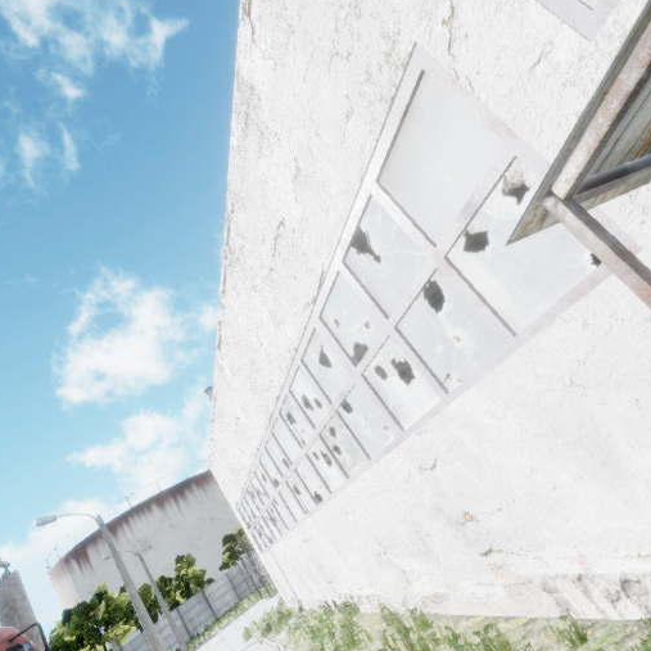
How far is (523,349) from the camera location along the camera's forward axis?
12.3 feet

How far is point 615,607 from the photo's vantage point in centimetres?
384

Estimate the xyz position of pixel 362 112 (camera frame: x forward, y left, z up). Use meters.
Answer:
(4.39, -0.39, 2.17)

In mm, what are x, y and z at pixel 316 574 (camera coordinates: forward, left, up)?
(12329, 281, -7829)

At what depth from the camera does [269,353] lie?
882cm

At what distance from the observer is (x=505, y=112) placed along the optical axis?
322 cm

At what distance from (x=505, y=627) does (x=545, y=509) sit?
7.43 feet

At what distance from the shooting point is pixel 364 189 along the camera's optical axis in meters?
4.81

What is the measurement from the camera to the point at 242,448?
13937mm

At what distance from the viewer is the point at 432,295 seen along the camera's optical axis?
1694 cm

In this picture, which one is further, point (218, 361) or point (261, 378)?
point (218, 361)

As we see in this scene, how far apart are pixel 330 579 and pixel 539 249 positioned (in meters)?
19.2

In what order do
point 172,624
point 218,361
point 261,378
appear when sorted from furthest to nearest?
point 172,624 > point 218,361 > point 261,378

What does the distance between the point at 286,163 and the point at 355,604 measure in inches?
418

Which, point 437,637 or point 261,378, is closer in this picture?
point 437,637

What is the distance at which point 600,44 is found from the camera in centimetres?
262

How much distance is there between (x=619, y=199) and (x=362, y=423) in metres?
23.1

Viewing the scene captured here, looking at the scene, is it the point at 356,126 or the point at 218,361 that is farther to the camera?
the point at 218,361

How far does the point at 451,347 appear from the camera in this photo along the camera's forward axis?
29471 millimetres

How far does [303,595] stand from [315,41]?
658 inches

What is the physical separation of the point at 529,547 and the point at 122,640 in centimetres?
5446

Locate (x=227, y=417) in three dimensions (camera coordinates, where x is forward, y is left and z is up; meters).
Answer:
(13.90, 3.31, -3.19)

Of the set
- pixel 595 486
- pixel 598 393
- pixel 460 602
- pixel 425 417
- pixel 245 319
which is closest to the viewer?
pixel 598 393
